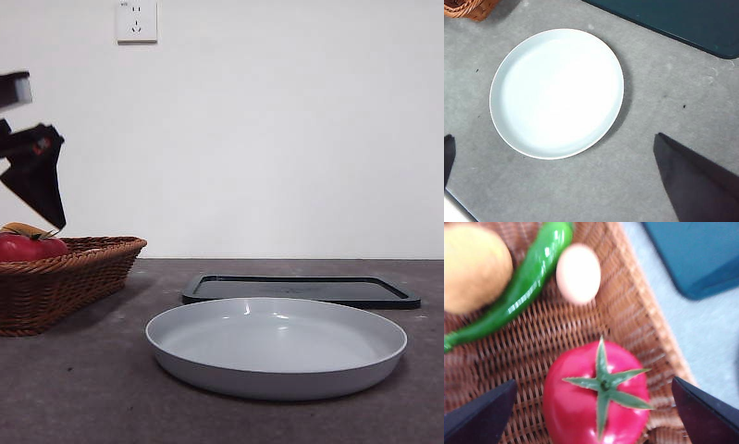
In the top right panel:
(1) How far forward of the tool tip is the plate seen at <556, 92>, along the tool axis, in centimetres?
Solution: 25.6cm
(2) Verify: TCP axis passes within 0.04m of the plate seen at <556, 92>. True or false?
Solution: false
